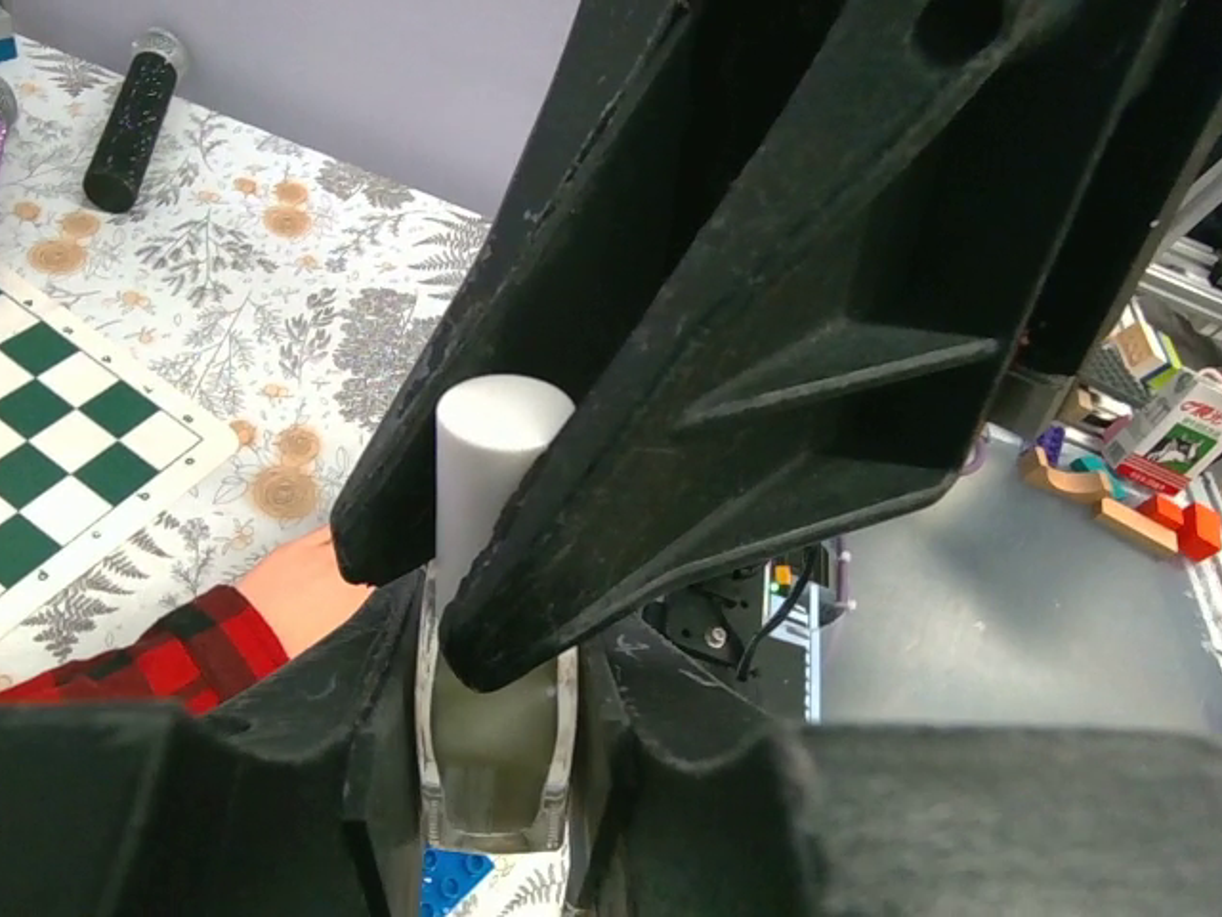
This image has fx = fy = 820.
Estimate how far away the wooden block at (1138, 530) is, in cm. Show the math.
True span ~ 8.2 cm
Edge pixels: (1096, 507), (1177, 551)
Span in pixels = sqrt((1177 - 1096)**2 + (551 - 507)**2) = 92 px
Distance = focal length * true span / span in pixels = 820 * 8.2 / 92 = 73.1 cm
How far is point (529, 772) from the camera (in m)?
0.103
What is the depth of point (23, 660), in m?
0.435
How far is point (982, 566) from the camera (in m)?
0.681
